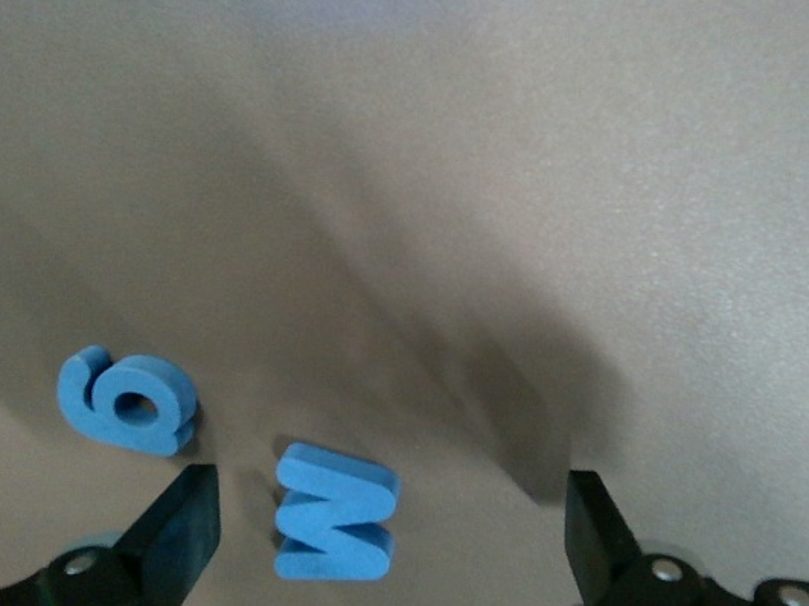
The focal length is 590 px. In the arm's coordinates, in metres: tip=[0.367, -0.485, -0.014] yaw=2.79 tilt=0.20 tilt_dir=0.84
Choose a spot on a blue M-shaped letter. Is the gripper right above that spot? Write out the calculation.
Blue M-shaped letter: pixel (337, 532)
Where the gripper would land: (394, 499)
Error right in the image ≈ -0.013 m
Error up in the image ≈ -0.002 m
Image right, in the arm's axes = (cos(yaw), sin(yaw)) = (cos(2.79), sin(2.79)) = (-0.939, 0.344)
Image up, in the arm's axes = (-sin(yaw), cos(yaw)) = (-0.344, -0.939)
Move = error right * image right + error up * image up = -0.013 * (-0.939, 0.344) + (-0.002) * (-0.344, -0.939) = (0.013, -0.003) m
Goal = tip + move = (0.367, -0.485) + (0.013, -0.003) = (0.380, -0.488) m
Distance to move = sqrt(0.013^2 + (-0.003)^2) = 0.013 m
Lined up (within 0.02 m)? 0.013 < 0.02, so yes
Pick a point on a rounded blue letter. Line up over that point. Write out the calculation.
Rounded blue letter: pixel (127, 401)
Where the gripper would land: (394, 499)
Error right in the image ≈ -0.068 m
Error up in the image ≈ 0.034 m
Image right, in the arm's axes = (cos(yaw), sin(yaw)) = (cos(2.79), sin(2.79)) = (-0.939, 0.344)
Image up, in the arm's axes = (-sin(yaw), cos(yaw)) = (-0.344, -0.939)
Move = error right * image right + error up * image up = -0.068 * (-0.939, 0.344) + 0.034 * (-0.344, -0.939) = (0.052, -0.055) m
Goal = tip + move = (0.367, -0.485) + (0.052, -0.055) = (0.419, -0.540) m
Distance to move = sqrt(0.052^2 + (-0.055)^2) = 0.076 m
Already lined up (within 0.02 m)? 0.076 >= 0.02, so no
